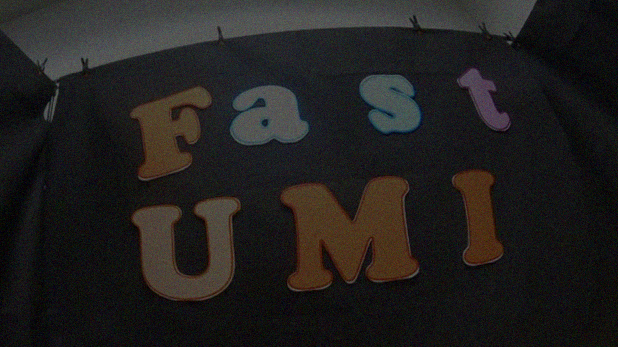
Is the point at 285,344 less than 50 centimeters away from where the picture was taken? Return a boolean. False
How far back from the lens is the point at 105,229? The camera is 81.9 centimeters from the point at 105,229.
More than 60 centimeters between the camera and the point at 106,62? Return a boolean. True
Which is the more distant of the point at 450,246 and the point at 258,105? The point at 258,105 is the farther one.
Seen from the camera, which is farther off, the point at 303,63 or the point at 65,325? The point at 303,63 is further away.
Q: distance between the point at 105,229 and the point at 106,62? Approximately 85.1 centimeters.
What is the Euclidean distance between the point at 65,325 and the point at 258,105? Estimated: 92.8 centimeters.
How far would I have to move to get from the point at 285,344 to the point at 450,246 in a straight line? My estimate is 51.5 centimeters.
